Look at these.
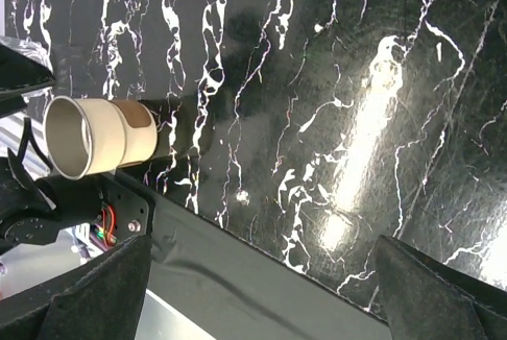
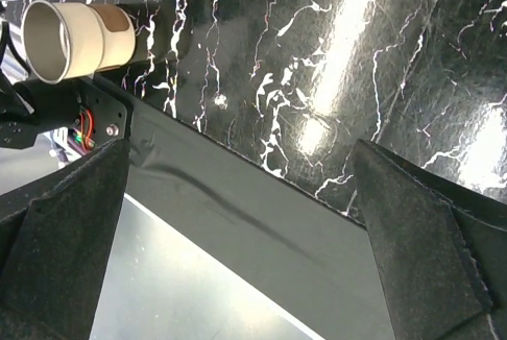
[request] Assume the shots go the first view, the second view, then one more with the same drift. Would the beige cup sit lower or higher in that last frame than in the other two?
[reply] higher
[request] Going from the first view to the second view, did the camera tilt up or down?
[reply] down
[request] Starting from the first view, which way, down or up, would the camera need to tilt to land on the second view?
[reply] down
